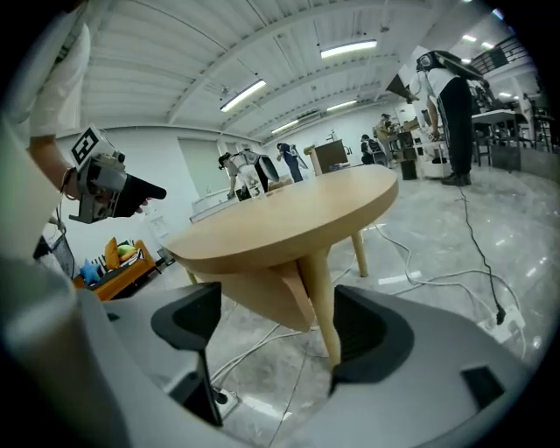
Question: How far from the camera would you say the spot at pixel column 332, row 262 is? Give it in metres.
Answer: 0.71m

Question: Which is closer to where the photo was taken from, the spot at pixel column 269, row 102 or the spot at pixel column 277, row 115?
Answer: the spot at pixel column 269, row 102

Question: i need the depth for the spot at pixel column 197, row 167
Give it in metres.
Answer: 2.95m

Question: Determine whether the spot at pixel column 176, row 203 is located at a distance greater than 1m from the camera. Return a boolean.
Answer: true

